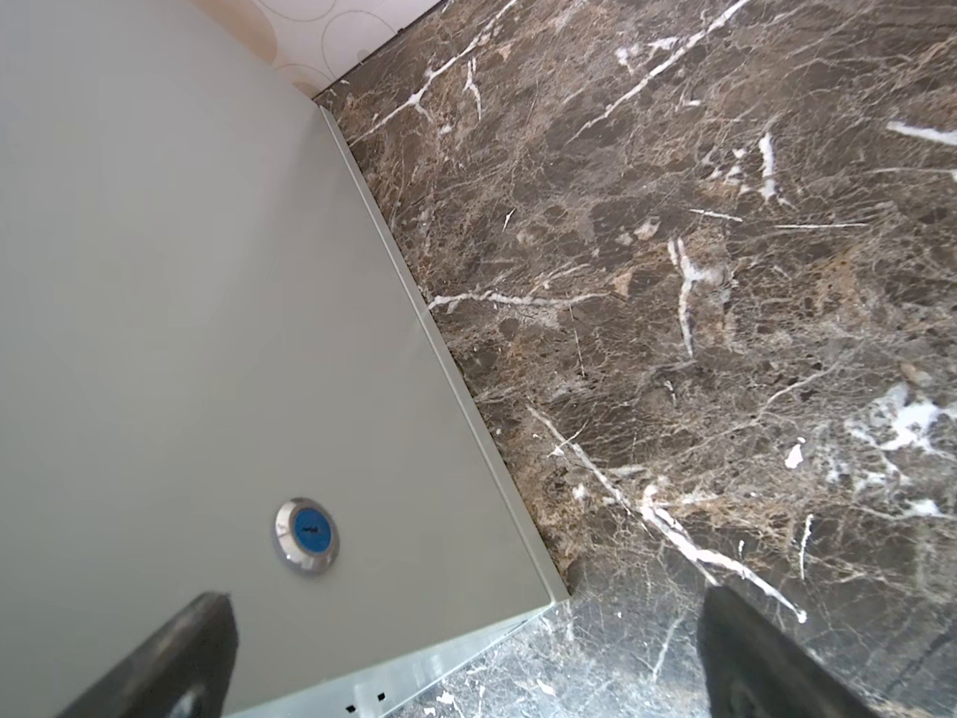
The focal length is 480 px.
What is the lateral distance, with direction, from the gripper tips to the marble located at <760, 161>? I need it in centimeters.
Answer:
right 17.5 cm
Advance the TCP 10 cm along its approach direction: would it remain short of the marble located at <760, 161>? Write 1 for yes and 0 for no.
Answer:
1
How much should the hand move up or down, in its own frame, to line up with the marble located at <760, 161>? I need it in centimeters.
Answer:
up 4.9 cm
